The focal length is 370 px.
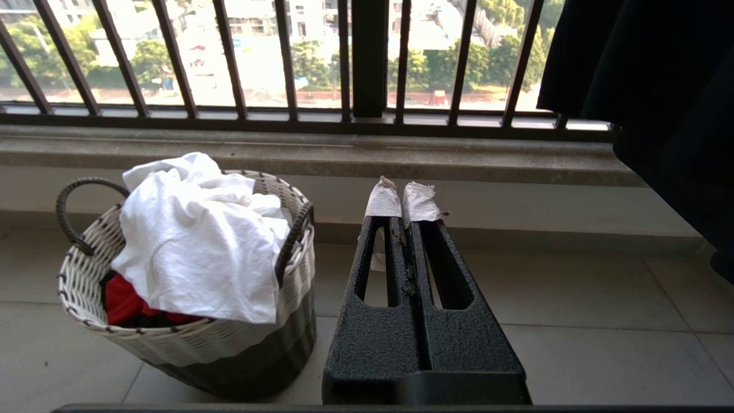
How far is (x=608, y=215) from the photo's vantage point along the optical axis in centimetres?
96.8

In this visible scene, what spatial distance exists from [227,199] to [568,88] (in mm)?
518

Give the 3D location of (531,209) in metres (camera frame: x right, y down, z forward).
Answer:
(0.415, 0.006, 0.967)

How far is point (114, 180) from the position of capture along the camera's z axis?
0.968m

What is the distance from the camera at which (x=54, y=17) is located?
0.827m

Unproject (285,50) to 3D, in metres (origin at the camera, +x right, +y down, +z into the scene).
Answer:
(-0.185, -0.343, 0.824)

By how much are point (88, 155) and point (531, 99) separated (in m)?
1.095

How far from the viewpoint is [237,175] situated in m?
0.721

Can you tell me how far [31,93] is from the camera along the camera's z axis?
3.019ft

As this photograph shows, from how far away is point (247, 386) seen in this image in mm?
680

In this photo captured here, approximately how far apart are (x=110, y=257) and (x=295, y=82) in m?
0.547

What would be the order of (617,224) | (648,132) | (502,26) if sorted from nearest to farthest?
(648,132)
(502,26)
(617,224)

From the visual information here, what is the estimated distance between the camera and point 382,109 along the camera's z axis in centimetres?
95.9

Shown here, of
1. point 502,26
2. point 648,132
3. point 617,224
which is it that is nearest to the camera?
point 648,132

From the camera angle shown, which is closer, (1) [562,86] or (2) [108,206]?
(1) [562,86]

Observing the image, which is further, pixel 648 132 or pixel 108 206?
pixel 108 206

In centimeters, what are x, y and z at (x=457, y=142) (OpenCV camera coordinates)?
(21.7, -16.0, 93.5)

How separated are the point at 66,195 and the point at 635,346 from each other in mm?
1160

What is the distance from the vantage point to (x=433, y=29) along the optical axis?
82.8cm

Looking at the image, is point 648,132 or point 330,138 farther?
point 330,138

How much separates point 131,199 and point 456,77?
26.95 inches

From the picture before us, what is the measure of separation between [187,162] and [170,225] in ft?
0.707

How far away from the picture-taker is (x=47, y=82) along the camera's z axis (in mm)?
955
